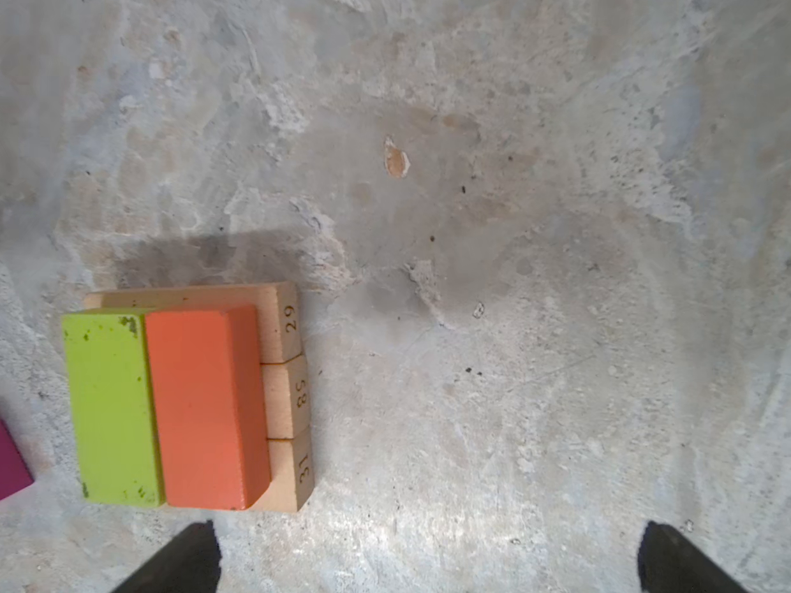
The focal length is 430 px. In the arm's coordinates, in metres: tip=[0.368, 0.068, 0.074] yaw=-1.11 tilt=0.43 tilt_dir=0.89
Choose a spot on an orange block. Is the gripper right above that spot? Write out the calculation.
Orange block: pixel (203, 407)
Going straight down, the gripper lands at: (453, 442)
Offset right in the picture ≈ -0.074 m
Offset up in the picture ≈ 0.018 m
Picture right, in the arm's axes = (cos(yaw), sin(yaw)) = (cos(-1.11), sin(-1.11)) = (0.445, -0.896)
Picture up, in the arm's axes = (-sin(yaw), cos(yaw)) = (0.896, 0.445)
Move = offset right × picture right + offset up × picture up = -0.074 × (0.445, -0.896) + 0.018 × (0.896, 0.445) = (-0.017, 0.074) m
New position = tip + move = (0.368, 0.068) + (-0.017, 0.074) = (0.351, 0.142) m
Distance to move = √((-0.017)² + 0.074²) = 0.076 m
Lined up (within 0.02 m)? 0.076 ≥ 0.02, so no
